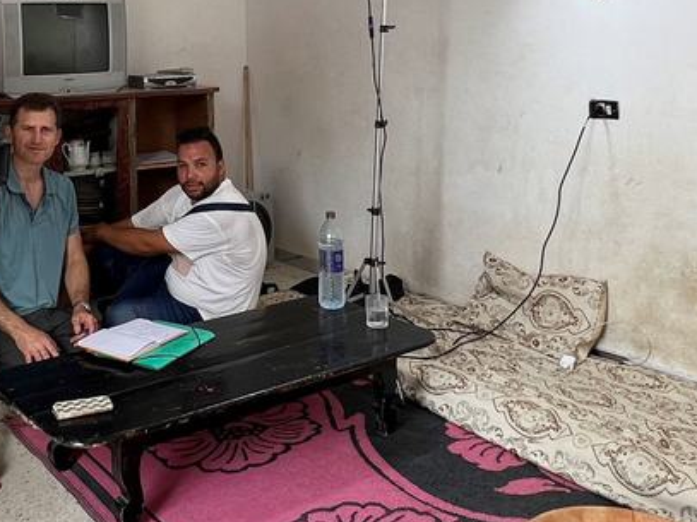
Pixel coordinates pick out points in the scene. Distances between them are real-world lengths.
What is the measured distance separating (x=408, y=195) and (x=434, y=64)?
573 mm

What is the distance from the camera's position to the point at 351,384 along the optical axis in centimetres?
348

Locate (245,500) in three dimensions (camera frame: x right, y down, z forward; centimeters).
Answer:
(-27, 62, 264)

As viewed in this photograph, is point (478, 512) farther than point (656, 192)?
No

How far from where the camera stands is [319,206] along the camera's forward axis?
4.99 m

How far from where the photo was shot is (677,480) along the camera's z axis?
2.66 meters

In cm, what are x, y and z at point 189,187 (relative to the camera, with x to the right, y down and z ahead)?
(-51, -23, 326)

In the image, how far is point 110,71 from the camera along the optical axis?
180 inches

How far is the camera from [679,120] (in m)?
3.40

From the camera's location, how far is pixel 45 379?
2.54 metres

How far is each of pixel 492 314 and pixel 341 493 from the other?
1.37m

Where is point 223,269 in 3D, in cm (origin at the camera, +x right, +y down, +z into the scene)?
(-40, 3, 328)

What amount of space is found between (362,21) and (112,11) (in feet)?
3.61

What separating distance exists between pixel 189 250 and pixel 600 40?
158 centimetres

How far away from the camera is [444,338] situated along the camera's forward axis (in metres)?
3.75

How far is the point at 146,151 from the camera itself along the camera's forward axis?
493 cm

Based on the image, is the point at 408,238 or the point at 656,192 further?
the point at 408,238

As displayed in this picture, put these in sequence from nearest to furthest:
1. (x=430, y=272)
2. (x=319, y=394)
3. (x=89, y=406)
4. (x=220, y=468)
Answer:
(x=89, y=406)
(x=220, y=468)
(x=319, y=394)
(x=430, y=272)

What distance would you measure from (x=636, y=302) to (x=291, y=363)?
142cm

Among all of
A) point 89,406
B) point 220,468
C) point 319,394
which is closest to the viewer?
point 89,406

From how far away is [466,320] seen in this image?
3.95 m

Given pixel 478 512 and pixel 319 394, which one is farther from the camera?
pixel 319 394

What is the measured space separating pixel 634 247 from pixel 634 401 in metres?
0.61
